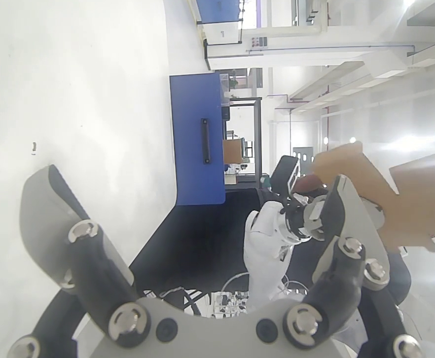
[request] Distance, pixel column 415, row 125 to pixel column 349, row 39, in metres?
[reply] 2.58
[request] Report the depth value at pixel column 415, row 125. Use metres.
[reply] 5.24
[request] Pixel column 250, row 83 — depth, in metres?
[reply] 7.04
[request] Distance, pixel column 66, row 104 to pixel column 168, row 153, in metres?
[reply] 0.42
[request] Please tell me the depth of pixel column 300, row 49 as seen from the camera. Use metres.
[reply] 5.67
